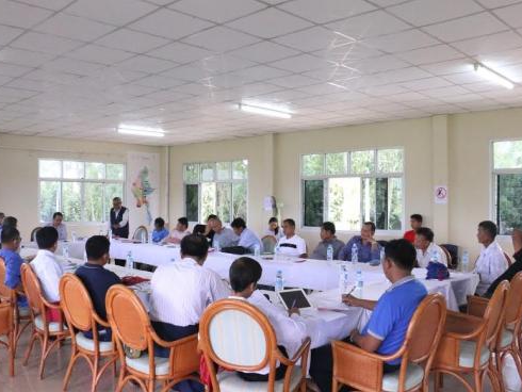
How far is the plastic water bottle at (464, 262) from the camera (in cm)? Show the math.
Endpoints: (465, 250), (464, 271)
Actual size ≈ 22.8 cm
Size in pixels = √((465 − 464)² + (271 − 250)²) = 21 px
Focal length ≈ 510 px
Depth = focal length × actual size / size in pixels = 510 × 22.8 / 21 = 553.7 cm
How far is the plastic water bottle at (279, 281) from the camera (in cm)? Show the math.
Endpoints: (279, 269), (279, 291)
Actual size ≈ 17.8 cm
Size in pixels = 291 − 269 = 22 px
Depth = focal length × actual size / size in pixels = 510 × 17.8 / 22 = 412.6 cm
